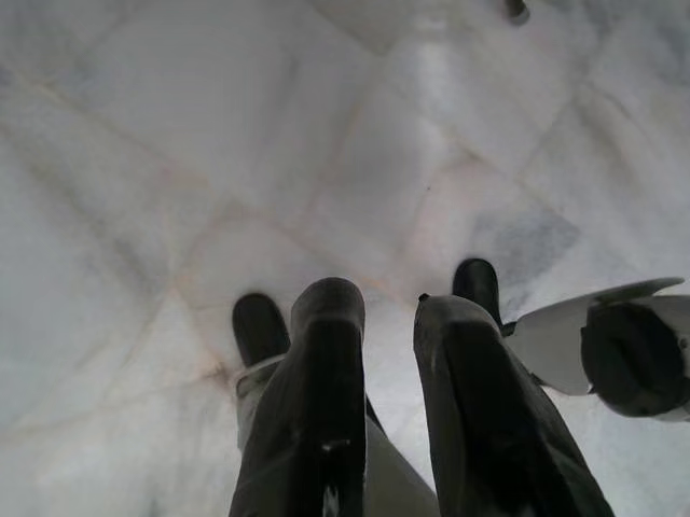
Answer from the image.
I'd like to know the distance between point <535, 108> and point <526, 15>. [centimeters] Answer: 13.9 cm
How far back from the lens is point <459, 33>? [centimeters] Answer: 65.6 cm
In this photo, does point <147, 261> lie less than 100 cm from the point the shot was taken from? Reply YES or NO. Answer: YES
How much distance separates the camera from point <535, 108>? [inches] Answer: 26.7 in
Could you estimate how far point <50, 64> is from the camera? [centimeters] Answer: 57.1 cm
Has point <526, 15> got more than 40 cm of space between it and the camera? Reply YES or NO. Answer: YES
